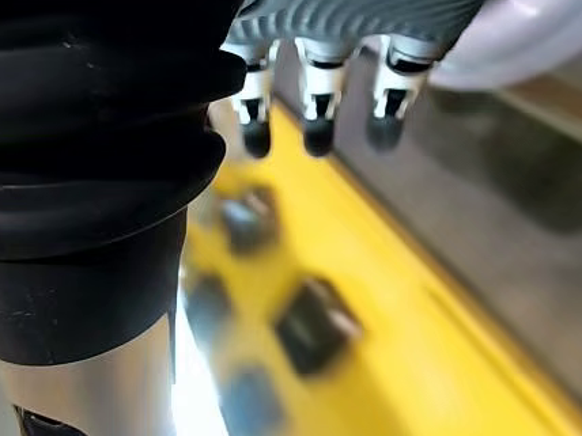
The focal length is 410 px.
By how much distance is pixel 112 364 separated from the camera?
7.7 cm

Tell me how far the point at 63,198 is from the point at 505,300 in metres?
0.662

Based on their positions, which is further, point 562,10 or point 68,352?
point 562,10

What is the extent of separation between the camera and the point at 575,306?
0.560m

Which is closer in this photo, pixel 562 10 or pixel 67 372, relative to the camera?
pixel 67 372

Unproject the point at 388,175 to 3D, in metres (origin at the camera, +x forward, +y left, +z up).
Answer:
(0.748, -0.171, 0.075)

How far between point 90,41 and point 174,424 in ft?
0.288

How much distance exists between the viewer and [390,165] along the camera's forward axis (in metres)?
0.744

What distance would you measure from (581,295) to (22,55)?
0.656 metres

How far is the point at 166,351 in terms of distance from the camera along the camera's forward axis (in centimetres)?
8.8

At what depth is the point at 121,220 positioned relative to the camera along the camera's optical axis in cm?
5.8

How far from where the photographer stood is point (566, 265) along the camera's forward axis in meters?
0.568

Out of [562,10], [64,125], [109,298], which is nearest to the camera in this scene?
[64,125]

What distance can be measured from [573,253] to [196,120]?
0.627 meters

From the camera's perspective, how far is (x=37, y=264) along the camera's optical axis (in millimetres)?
59

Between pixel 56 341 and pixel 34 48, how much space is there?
0.049m

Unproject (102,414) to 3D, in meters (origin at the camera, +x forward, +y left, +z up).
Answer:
(0.081, 0.037, -0.038)

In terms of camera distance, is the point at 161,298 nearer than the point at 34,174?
No

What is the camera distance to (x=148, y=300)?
0.076 m

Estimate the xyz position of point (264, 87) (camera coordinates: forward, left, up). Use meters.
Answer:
(0.152, 0.010, 0.049)

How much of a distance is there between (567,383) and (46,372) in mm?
650

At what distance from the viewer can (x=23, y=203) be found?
53mm

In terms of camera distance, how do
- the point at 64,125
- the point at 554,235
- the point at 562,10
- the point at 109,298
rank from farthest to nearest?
1. the point at 554,235
2. the point at 562,10
3. the point at 109,298
4. the point at 64,125
